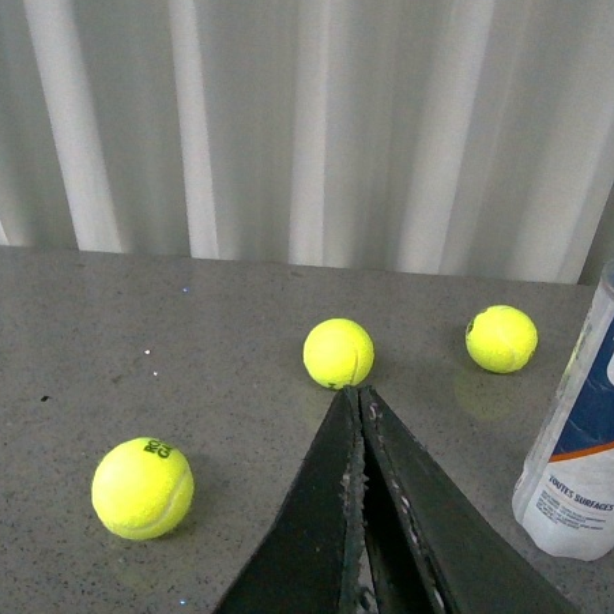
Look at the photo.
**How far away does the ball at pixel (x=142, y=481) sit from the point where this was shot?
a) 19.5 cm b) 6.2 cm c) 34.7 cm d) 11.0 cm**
c)

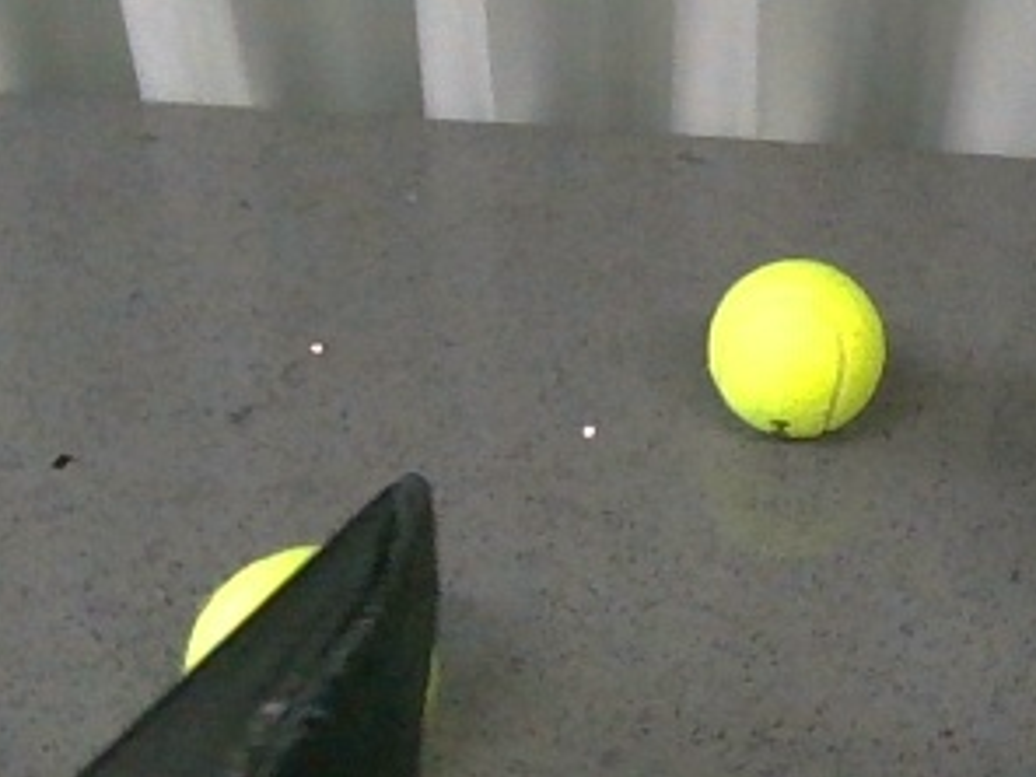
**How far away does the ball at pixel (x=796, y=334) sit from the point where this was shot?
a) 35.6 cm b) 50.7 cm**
b)

